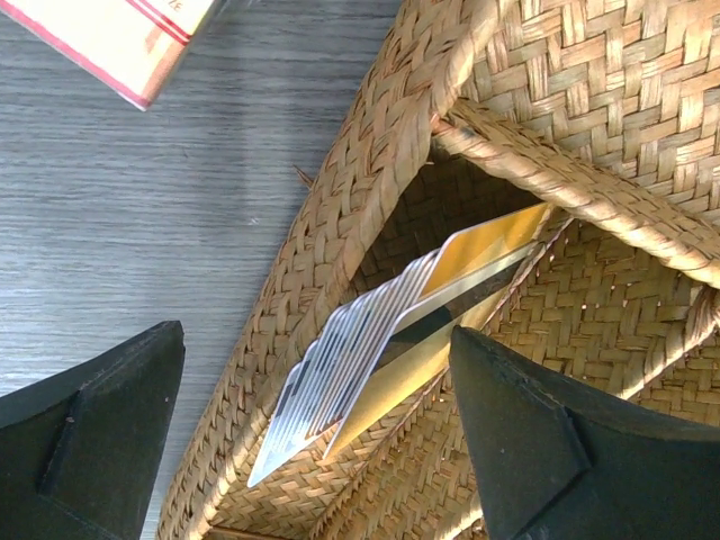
Question: Quick one: pixel 524,153 or pixel 100,245, which is farther out from the camera? Tell me briefly.
Answer: Pixel 100,245, by depth.

Question: Next, the distance between pixel 471,263 and pixel 253,208. Tell me briefly.
Answer: About 7.3 centimeters.

Question: Of pixel 710,206 and pixel 471,263, which lies nearer to the camera? Tell me briefly.
Answer: That would be pixel 471,263.

Question: What's the camera depth reading for pixel 298,185? Tell me briefly.
Answer: 15.5 centimeters from the camera.

Question: Based on this photo, what's the distance between pixel 298,185 and pixel 710,206? Tell me briefly.
Answer: It's about 13.4 centimeters.

Question: What's the depth of pixel 253,208 in this frame? Tell me briefly.
Answer: 15.8 centimeters from the camera.

